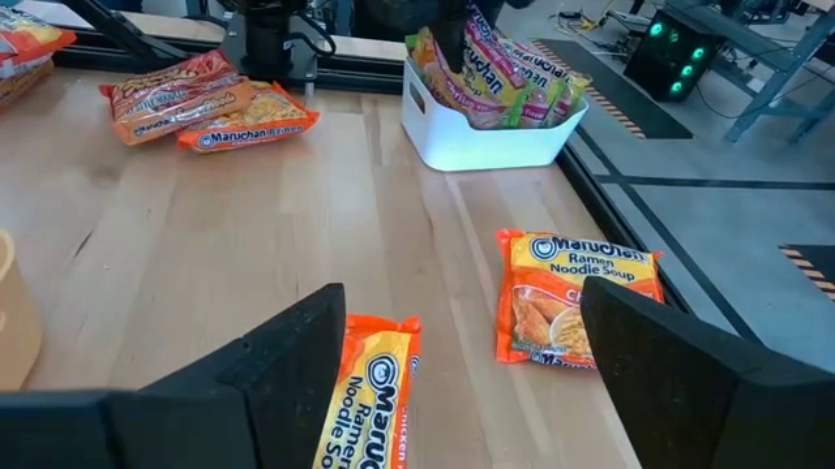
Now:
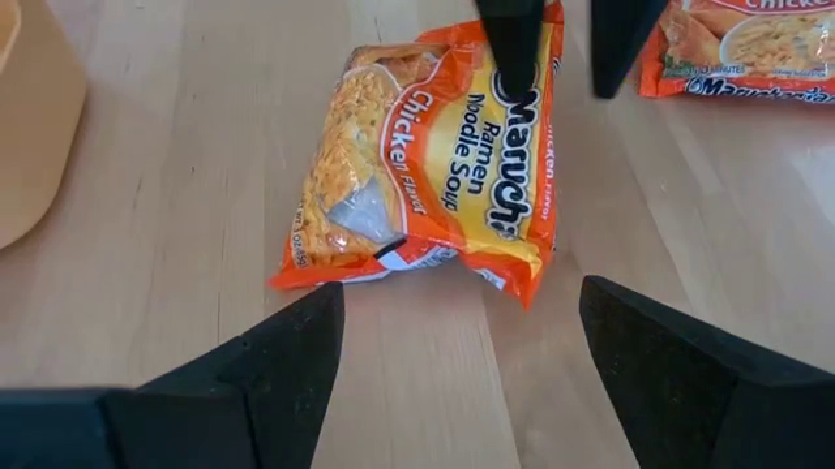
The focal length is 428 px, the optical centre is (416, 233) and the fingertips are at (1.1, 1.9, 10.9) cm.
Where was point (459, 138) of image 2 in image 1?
[336, 421]
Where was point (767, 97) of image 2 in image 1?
[585, 369]
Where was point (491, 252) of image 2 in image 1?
out of view
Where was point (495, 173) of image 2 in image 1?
[360, 453]
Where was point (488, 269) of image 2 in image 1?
out of view
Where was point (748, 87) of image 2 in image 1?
[570, 362]
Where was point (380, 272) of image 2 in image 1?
out of view
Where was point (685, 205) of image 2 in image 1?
[522, 460]
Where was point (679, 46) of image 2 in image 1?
[522, 324]
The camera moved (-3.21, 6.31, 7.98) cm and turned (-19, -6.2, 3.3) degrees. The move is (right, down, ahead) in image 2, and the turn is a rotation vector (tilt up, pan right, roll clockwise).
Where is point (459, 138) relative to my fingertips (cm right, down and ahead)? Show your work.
Same point in image 1: (336, 421)
Lens distortion: small
With the camera's turn undone = (336, 421) rotated by (19, 6.2, -3.3) degrees = (394, 269)
Parallax in y = 269 - 138 = 131 px
Pixels from centre = 269 - 233 = 36 px
Depth = (focal length × move down - pixels from centre × move ahead) / parallax = (428 × 6.31 - 36 × 7.98) / 131 = (2700.68 - 287.28) / 131 = 2413.4 / 131 = 18.4 cm
Right of the camera = (x - centre x) × depth / focal length = (459 - 416) × 18.4 / 428 = 1.8 cm
Down from the camera = (y - centre y) × depth / focal length = (138 - 233) × 18.4 / 428 = -4.1 cm
From the fingertips = (right, down, depth) - fingertips = (1.8, -4.1, 18.4) - (1.1, 1.9, 10.9) = (0.7, -6.0, 7.5) cm
Between the fingers? no
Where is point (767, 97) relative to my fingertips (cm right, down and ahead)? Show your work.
Same point in image 1: (585, 369)
Lens distortion: small
With the camera's turn undone = (585, 369) rotated by (19, 6.2, -3.3) degrees = (636, 214)
Parallax in x = 636 - 767 = -131 px
Pixels from centre = 636 - 416 = 220 px
Depth = (focal length × move right - pixels from centre × move ahead) / parallax = (428 × (-3.21) - 220 × 7.98) / (-131) = (-1373.88 - 1755.6) / (-131) = -3129.48 / (-131) = 23.9 cm
Right of the camera ≈ 19.9 cm
Down from the camera ≈ -7.8 cm
From the fingertips = (right, down, depth) - fingertips = (19.9, -7.8, 23.9) - (1.1, 1.9, 10.9) = (18.8, -9.7, 13.0) cm
Between the fingers? no
